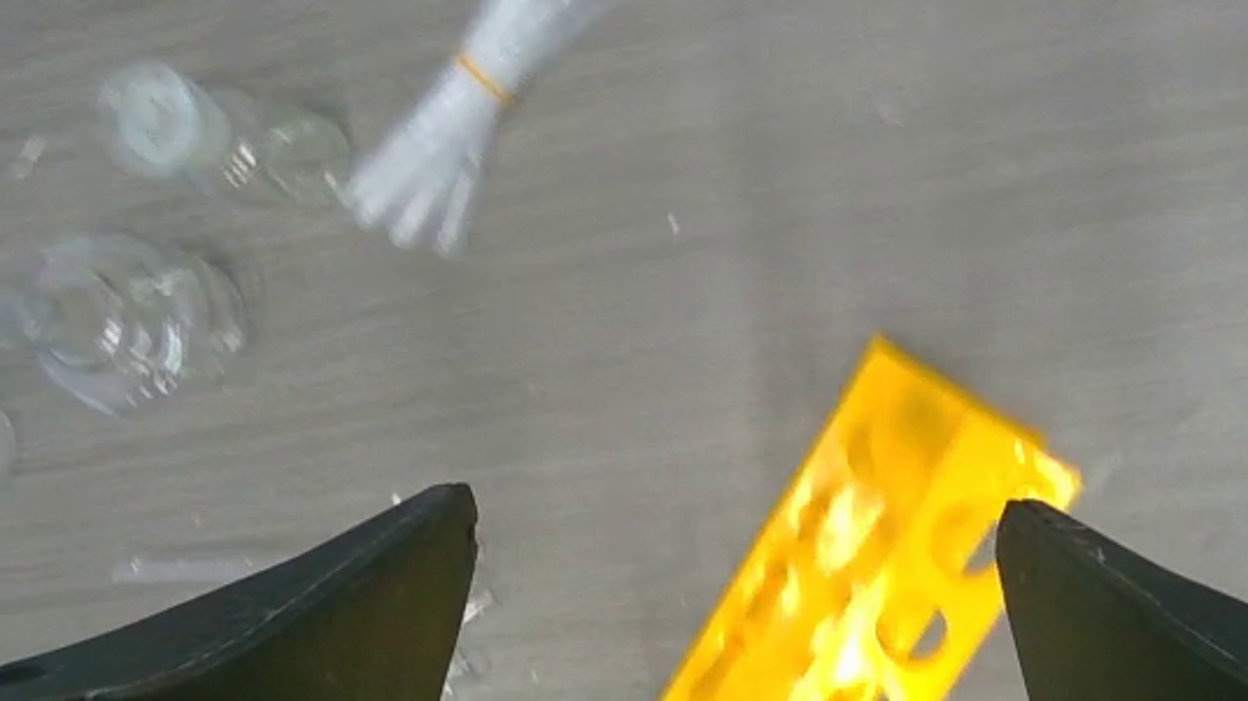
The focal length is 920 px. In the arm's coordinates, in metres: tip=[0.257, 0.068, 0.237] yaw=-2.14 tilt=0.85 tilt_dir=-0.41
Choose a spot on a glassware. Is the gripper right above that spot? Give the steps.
Glassware: pixel (236, 145)
Where the gripper would land: (837, 435)
Error right in the image ~ -0.217 m
Error up in the image ~ 0.106 m
Image right, in the arm's axes = (cos(yaw), sin(yaw)) = (cos(-2.14), sin(-2.14)) = (-0.539, -0.842)
Image up, in the arm's axes = (-sin(yaw), cos(yaw)) = (0.842, -0.539)
Move = error right * image right + error up * image up = -0.217 * (-0.539, -0.842) + 0.106 * (0.842, -0.539) = (0.206, 0.126) m
Target = tip + move = (0.257, 0.068) + (0.206, 0.126) = (0.463, 0.194) m
Distance to move = sqrt(0.206**2 + 0.126**2) = 0.241 m
Lined up (within 0.02 m)? 0.241 >= 0.02, so no
